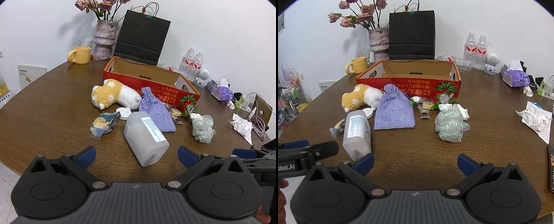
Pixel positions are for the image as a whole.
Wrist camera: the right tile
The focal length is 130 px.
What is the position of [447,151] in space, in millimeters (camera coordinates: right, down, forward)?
(62, 54, 245)

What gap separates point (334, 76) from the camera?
98.7cm

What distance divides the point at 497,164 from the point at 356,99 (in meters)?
0.385

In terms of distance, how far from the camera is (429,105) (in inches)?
13.45

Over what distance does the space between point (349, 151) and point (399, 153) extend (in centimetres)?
9.7

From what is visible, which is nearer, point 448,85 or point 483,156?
point 483,156

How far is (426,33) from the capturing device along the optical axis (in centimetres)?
54.2

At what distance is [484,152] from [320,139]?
40.0cm

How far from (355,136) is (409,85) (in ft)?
0.751

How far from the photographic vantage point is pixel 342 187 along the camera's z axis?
52mm

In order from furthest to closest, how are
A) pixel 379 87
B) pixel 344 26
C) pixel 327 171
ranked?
pixel 344 26 > pixel 379 87 > pixel 327 171

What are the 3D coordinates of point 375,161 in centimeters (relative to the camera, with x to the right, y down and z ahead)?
(-7.7, 7.1, 23.0)

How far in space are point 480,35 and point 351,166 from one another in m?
0.805

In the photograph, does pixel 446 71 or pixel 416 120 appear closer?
pixel 416 120

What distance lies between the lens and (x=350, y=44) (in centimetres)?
75.1

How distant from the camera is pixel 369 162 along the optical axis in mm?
113

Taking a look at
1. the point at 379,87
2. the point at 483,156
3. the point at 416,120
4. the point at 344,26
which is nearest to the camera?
the point at 483,156

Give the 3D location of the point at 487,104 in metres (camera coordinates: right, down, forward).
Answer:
(0.235, -0.066, 0.374)

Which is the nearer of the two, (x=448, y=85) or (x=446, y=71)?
(x=448, y=85)

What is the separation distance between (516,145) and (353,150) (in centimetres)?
36.0

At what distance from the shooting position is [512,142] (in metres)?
0.252

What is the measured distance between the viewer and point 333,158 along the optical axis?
22.9 centimetres

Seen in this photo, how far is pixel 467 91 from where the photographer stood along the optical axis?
439 mm
